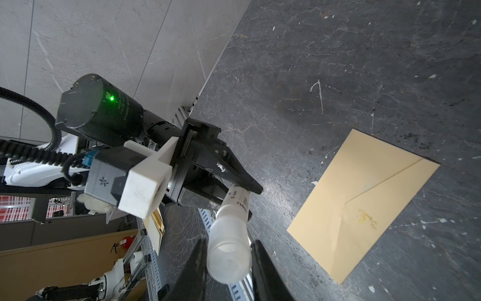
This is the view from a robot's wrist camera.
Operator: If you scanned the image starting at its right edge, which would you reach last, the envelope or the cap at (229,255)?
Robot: the cap
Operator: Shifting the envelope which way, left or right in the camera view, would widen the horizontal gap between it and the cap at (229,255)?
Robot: right
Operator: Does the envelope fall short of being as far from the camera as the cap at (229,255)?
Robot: no
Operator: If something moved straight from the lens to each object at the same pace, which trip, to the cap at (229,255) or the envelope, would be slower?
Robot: the envelope
